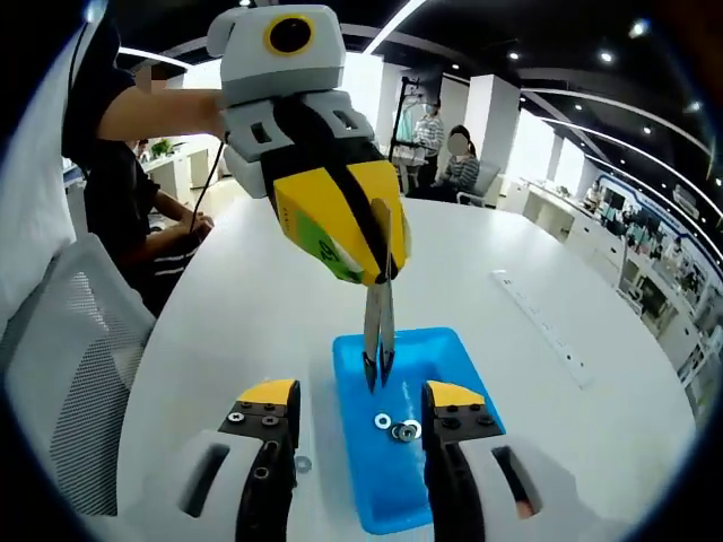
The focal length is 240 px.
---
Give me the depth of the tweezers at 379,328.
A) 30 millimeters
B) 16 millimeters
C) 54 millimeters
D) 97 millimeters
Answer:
D
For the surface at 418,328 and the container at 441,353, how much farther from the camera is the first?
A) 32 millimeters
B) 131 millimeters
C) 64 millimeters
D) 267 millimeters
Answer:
C
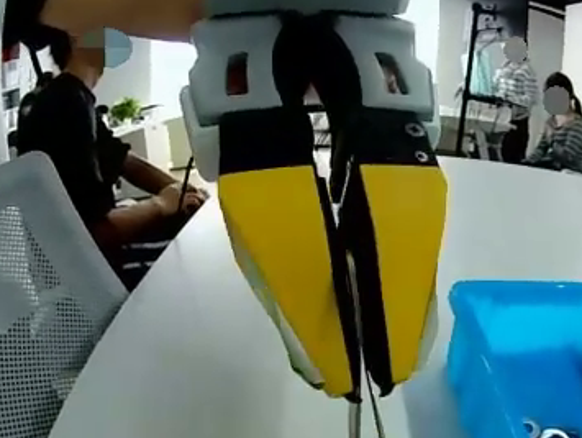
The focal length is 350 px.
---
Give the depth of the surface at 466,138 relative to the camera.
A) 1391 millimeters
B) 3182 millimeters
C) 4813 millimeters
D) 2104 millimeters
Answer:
D
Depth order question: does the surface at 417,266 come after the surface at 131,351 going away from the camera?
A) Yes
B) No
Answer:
B
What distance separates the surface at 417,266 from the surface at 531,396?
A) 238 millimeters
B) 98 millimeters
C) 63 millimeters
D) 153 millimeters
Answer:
D
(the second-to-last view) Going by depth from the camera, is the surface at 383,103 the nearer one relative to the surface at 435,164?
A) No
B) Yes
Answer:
A
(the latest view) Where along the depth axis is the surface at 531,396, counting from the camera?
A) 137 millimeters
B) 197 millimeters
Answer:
A
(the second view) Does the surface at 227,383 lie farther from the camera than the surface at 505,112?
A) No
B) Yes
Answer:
A
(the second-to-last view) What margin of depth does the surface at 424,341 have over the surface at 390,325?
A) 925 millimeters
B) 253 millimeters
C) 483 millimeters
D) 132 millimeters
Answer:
D
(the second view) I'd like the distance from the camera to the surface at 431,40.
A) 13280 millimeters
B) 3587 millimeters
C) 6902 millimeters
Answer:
B
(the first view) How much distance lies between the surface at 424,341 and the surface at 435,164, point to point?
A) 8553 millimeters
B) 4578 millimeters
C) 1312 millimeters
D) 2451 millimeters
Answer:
D
